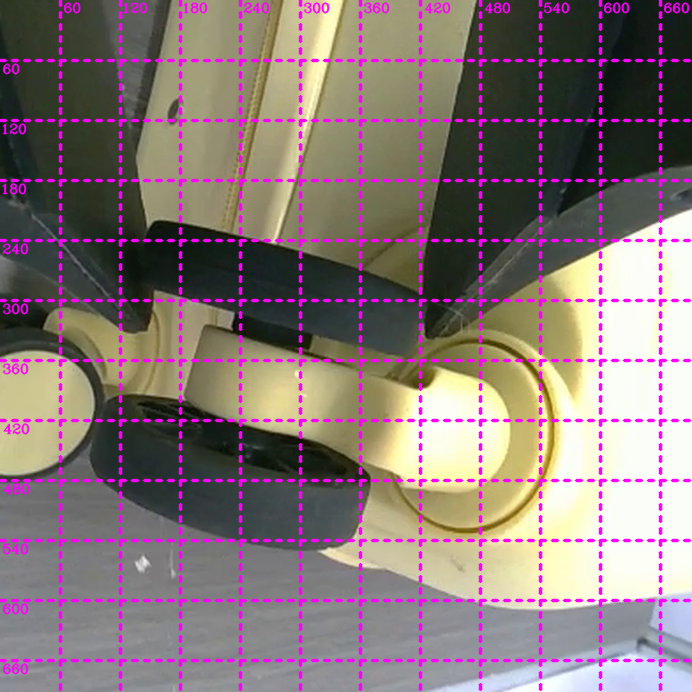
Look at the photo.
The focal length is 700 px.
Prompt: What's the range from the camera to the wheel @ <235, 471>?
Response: 10.4 centimeters.

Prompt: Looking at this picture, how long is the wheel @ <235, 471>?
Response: 4.6 centimeters.

